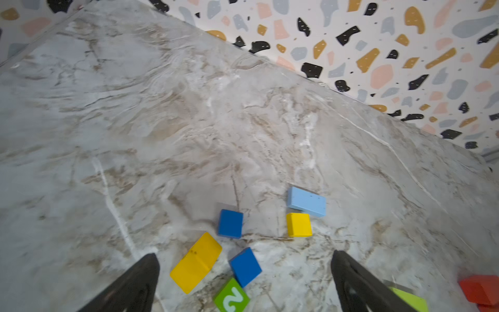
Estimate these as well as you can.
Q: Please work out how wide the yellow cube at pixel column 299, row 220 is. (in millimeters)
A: 35 millimeters
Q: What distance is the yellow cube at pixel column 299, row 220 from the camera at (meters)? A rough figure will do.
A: 0.26 meters
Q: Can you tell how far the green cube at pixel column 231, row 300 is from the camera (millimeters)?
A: 193 millimeters
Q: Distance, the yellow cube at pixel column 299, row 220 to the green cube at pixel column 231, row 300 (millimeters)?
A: 130 millimeters
